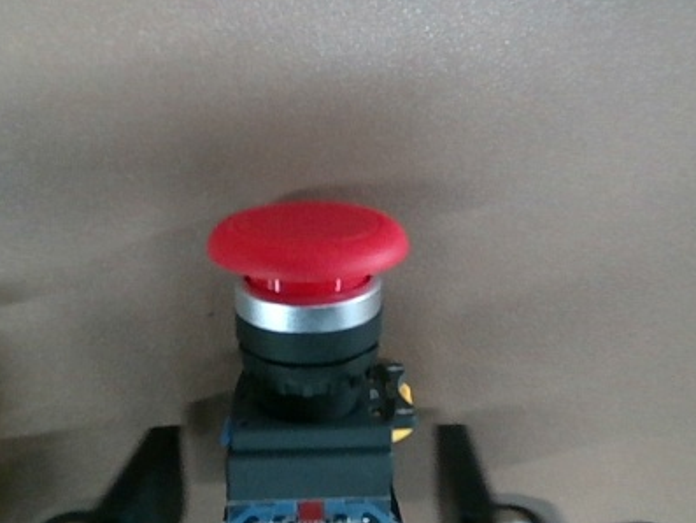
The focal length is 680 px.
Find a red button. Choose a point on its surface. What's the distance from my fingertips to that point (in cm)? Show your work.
Where the fingertips would meet: at (308, 455), depth: about 16.4 cm
Red button: at (307, 253), depth: about 12.7 cm
Ahead = object depth - fingertip depth = 12.7 - 16.4 = -3.7 cm
Right of the fingertips: about 0.2 cm
Down from the fingertips: about -5.1 cm
Distance = sqrt(ahead^2 + right^2 + down^2) = sqrt((-3.7)^2 + 0.2^2 + (-5.1)^2) = 6.3 cm
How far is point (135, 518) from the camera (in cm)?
12.3
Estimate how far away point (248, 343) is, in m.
0.136
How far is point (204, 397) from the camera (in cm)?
16.2
